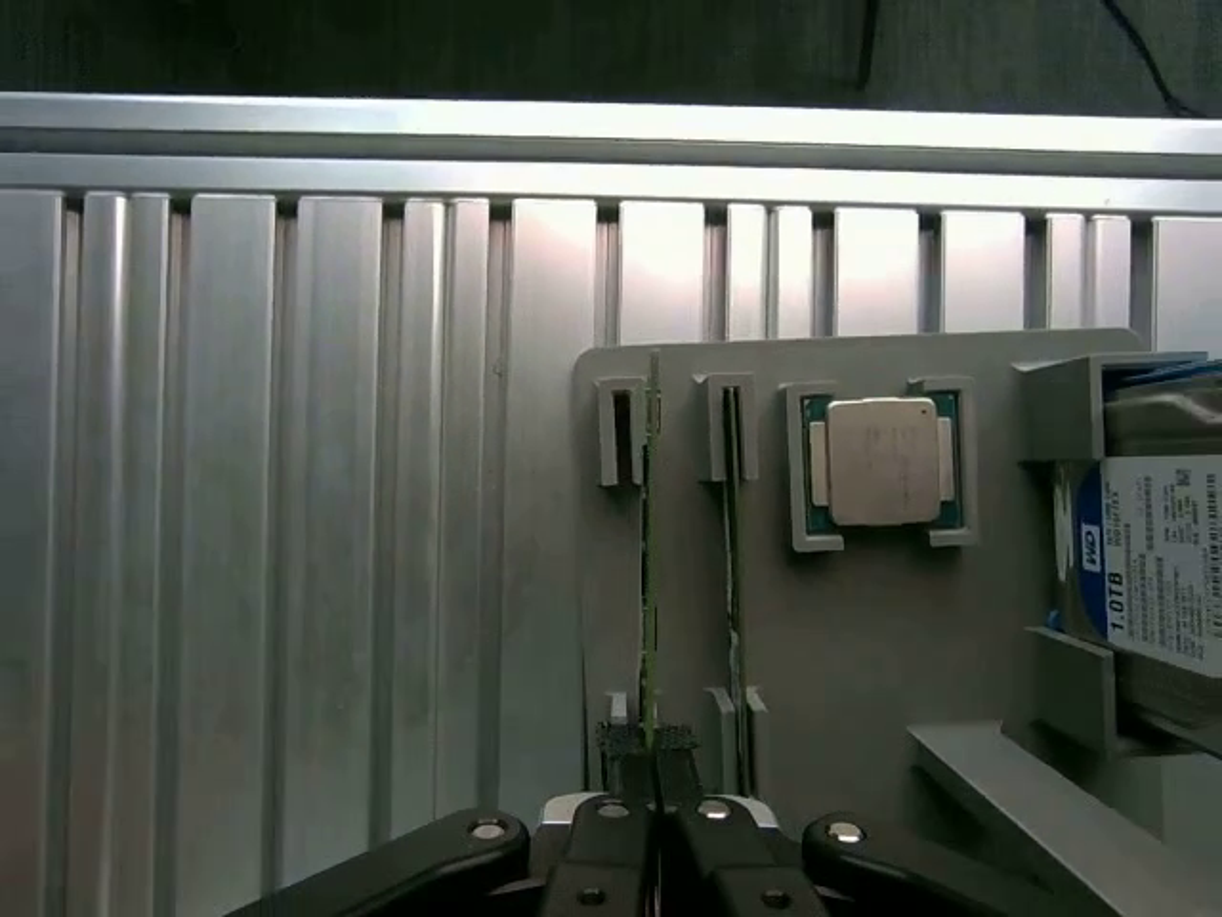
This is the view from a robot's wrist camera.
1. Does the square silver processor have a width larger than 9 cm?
No
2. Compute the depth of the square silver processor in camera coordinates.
It's 25.6 cm away.
